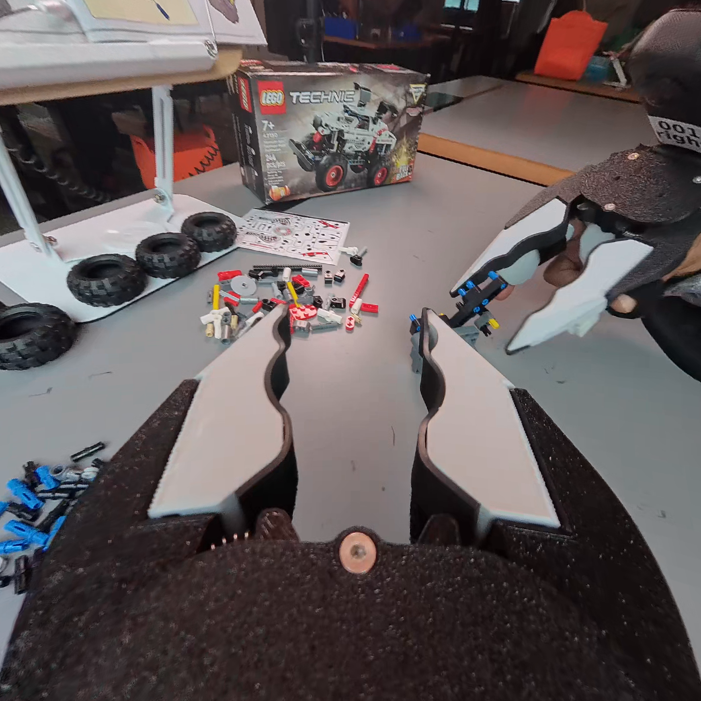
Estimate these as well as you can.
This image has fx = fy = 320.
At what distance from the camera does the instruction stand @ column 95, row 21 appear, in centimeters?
The instruction stand @ column 95, row 21 sits about 22.2 centimeters away.
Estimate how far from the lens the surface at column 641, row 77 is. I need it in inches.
The depth is 6.4 inches.
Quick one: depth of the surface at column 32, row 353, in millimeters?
Maybe 228 millimeters.
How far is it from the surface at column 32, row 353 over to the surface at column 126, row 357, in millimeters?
Roughly 54 millimeters in a straight line.
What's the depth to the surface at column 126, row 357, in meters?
0.254 meters from the camera.
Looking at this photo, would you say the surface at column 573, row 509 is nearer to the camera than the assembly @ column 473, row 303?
Yes
